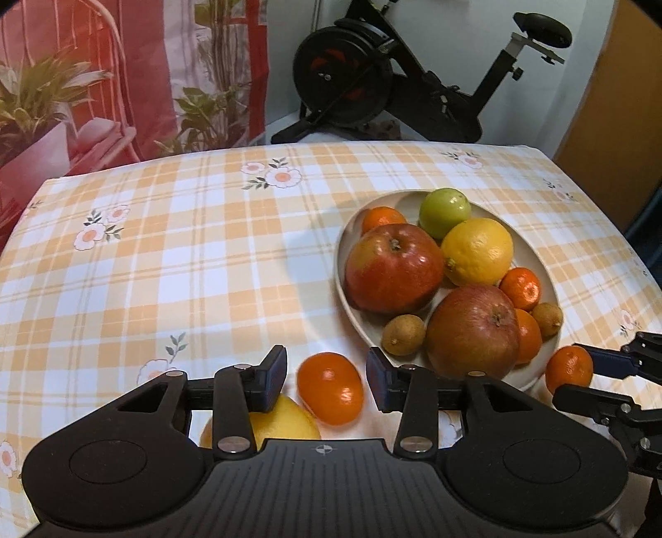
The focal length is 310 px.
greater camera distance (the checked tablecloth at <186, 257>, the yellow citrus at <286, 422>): The checked tablecloth
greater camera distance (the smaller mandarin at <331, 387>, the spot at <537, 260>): The spot at <537, 260>
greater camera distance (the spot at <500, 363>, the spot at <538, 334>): The spot at <538, 334>
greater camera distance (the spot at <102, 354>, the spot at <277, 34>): The spot at <277, 34>
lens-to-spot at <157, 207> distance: 0.27 meters
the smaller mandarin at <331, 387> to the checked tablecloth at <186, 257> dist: 0.16 meters
